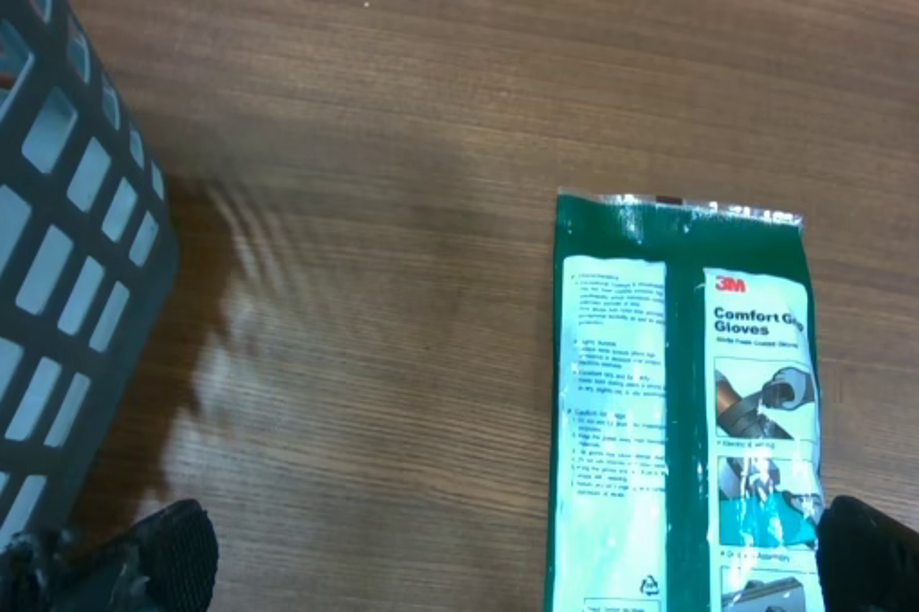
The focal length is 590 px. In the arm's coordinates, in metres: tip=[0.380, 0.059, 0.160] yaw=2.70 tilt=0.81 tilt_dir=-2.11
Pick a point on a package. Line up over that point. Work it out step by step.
Package: pixel (685, 449)
Going straight down, the gripper lands at: (479, 536)
Offset right in the image ≈ 0.092 m
Offset up in the image ≈ 0.038 m
Image right, in the arm's axes = (cos(yaw), sin(yaw)) = (cos(2.70), sin(2.70)) = (-0.904, 0.427)
Image up, in the arm's axes = (-sin(yaw), cos(yaw)) = (-0.427, -0.904)
Move = offset right × image right + offset up × image up = 0.092 × (-0.904, 0.427) + 0.038 × (-0.427, -0.904) = (-0.099, 0.005) m
New position = tip + move = (0.380, 0.059) + (-0.099, 0.005) = (0.281, 0.064) m
Length of the move = √((-0.099)² + 0.005²) = 0.099 m
Lined up to begin with (within 0.02 m)? 0.099 ≥ 0.02, so no
